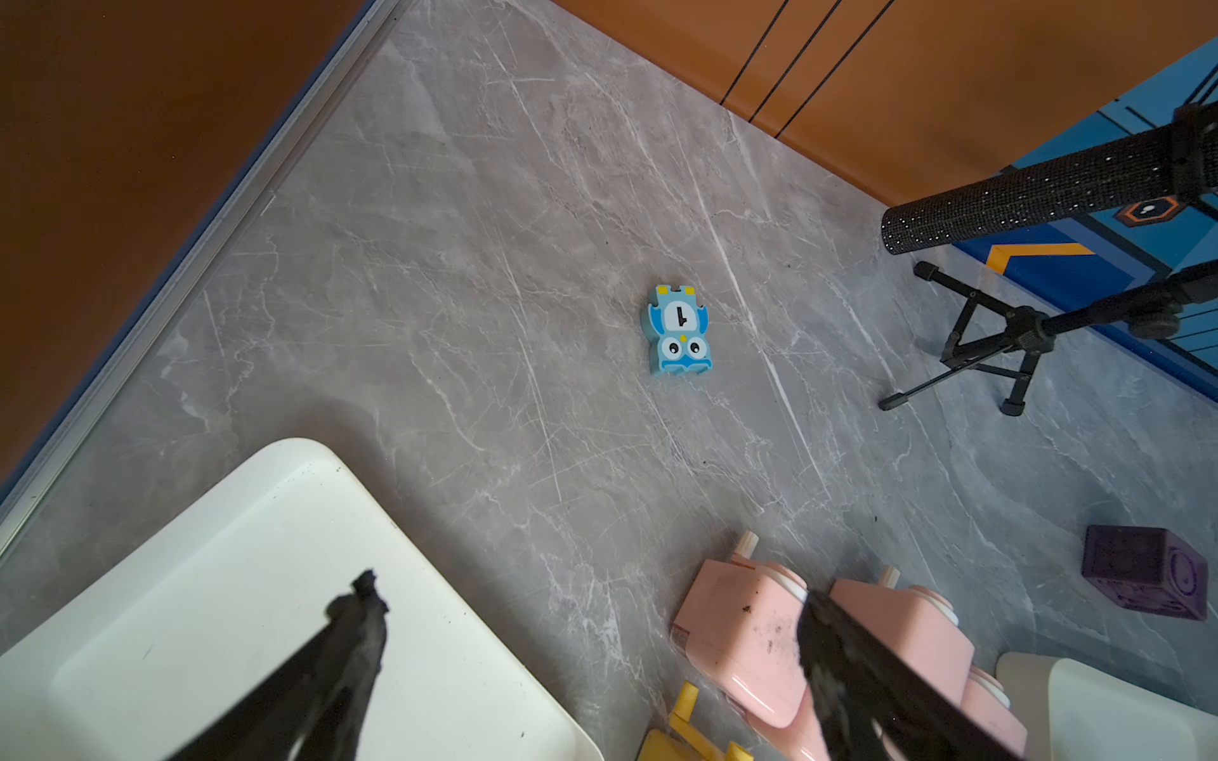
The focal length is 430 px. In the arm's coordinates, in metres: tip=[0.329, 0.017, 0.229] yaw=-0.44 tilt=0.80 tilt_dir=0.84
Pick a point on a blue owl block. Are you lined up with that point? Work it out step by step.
Blue owl block: at (674, 321)
Going straight down, the gripper lands at: (510, 544)
Offset right in the picture ≈ 0.122 m
Offset up in the picture ≈ 0.159 m
Picture right, in the arm's axes = (cos(yaw), sin(yaw)) = (cos(-0.44), sin(-0.44)) = (0.905, -0.426)
Picture up, in the arm's axes = (-sin(yaw), cos(yaw)) = (0.426, 0.905)
Move = offset right × picture right + offset up × picture up = 0.122 × (0.905, -0.426) + 0.159 × (0.426, 0.905) = (0.178, 0.092) m
Target = tip + move = (0.329, 0.017) + (0.178, 0.092) = (0.507, 0.109) m
Length of the move = √(0.178² + 0.092²) = 0.200 m
Lined up (within 0.02 m)? 0.200 ≥ 0.02, so no
